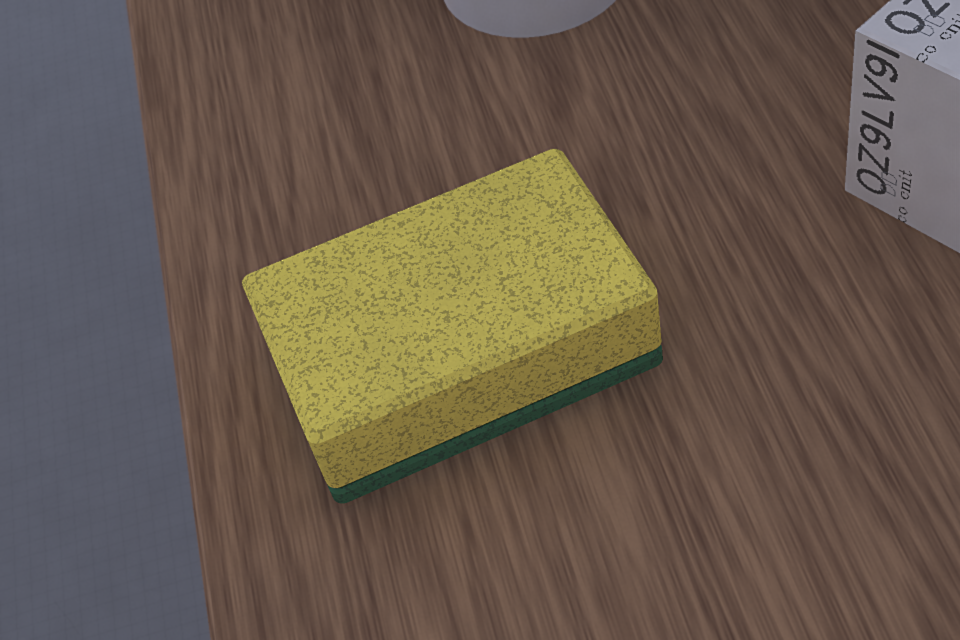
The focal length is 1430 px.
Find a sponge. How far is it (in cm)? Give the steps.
Pixel: (455, 322)
Edges: (287, 392), (625, 244)
Size in pixels = √((625 - 287)² + (392 - 244)²) = 369 px
Physical size ≈ 8.6 cm
Distance = focal length × physical size / size in pixels = 1430 × 8.6 / 369 = 33.3 cm
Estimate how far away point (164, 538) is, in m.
1.117
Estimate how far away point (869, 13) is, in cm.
41.6
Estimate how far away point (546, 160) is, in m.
0.358
